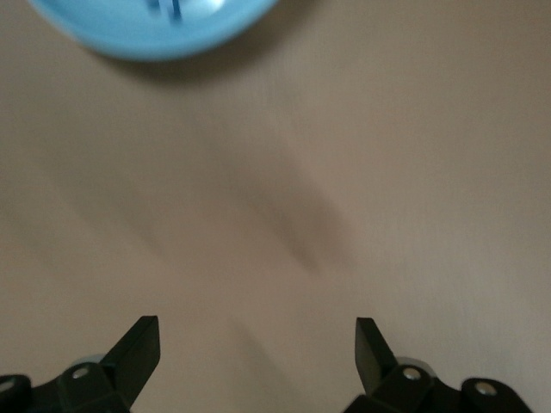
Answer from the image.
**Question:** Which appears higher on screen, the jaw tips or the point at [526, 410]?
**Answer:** In the photo, the jaw tips appear higher than the point at [526, 410].

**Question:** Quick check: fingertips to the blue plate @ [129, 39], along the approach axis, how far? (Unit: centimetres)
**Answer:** About 4.3 cm, forward only.

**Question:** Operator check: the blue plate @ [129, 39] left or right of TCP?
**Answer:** Left, judging by the image.

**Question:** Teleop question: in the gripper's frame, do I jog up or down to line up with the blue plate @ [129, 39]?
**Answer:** Move the gripper up.

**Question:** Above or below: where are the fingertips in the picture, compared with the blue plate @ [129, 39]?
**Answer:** In the picture, the fingertips are below the blue plate @ [129, 39].

